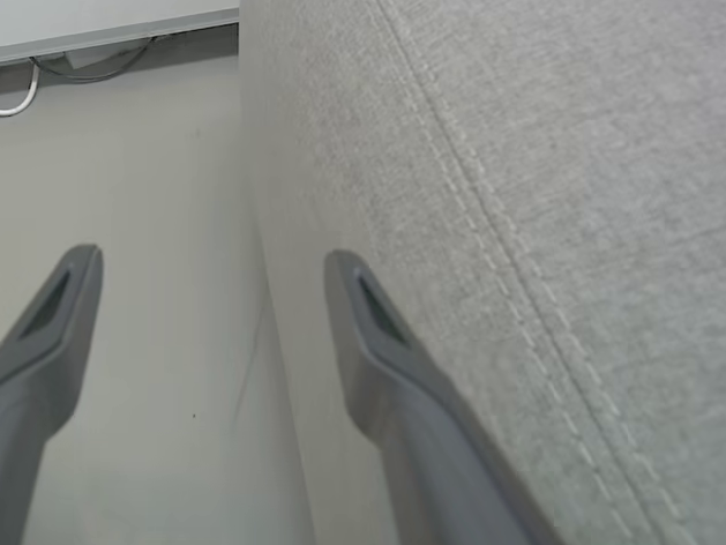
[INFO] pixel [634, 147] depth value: 152 millimetres
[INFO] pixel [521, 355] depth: 140 millimetres
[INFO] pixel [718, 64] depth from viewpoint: 163 millimetres
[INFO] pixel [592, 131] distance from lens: 157 millimetres
